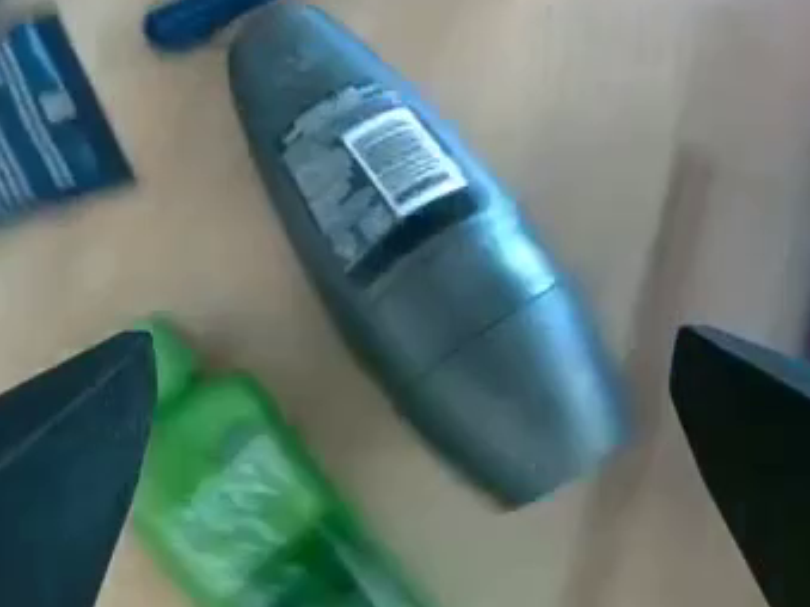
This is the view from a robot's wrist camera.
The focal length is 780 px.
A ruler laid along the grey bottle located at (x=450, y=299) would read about 0.11 meters.
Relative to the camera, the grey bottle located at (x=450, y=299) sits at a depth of 0.14 meters.
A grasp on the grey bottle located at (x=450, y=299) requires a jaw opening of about 0.04 meters.
